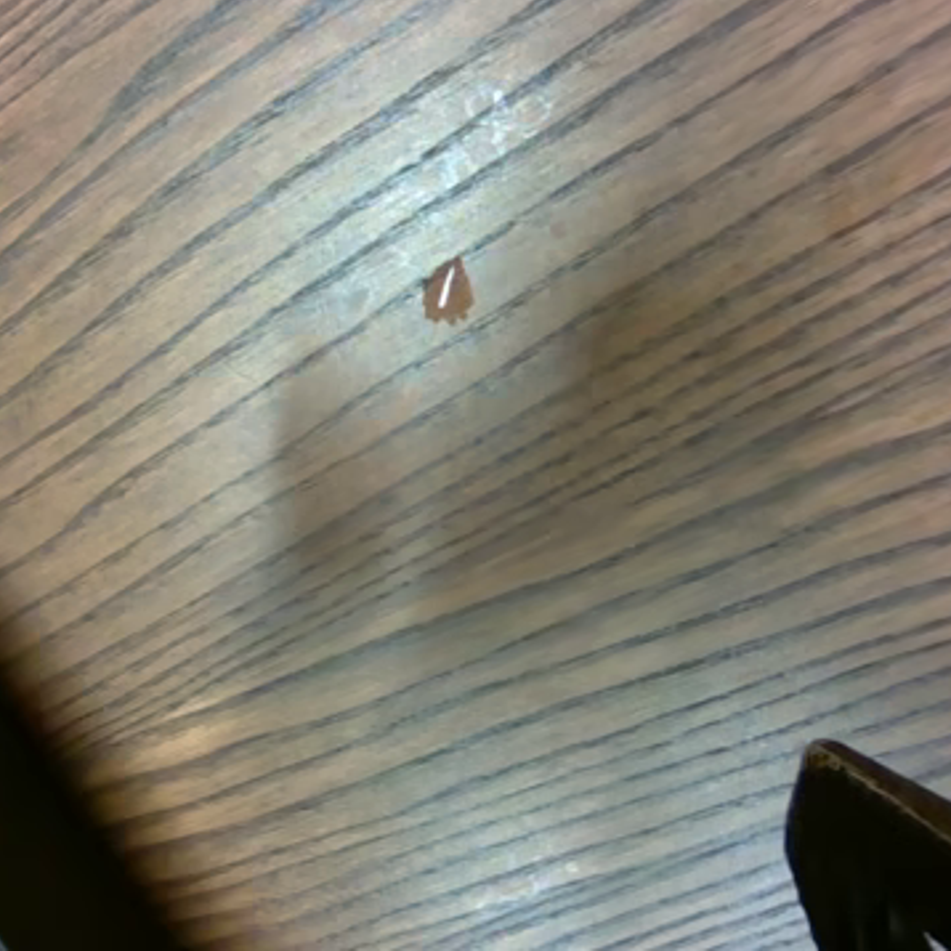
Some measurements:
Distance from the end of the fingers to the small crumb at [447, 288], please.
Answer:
about 9.3 cm
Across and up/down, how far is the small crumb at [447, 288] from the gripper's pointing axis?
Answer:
1.3 cm to the right, 3.6 cm up
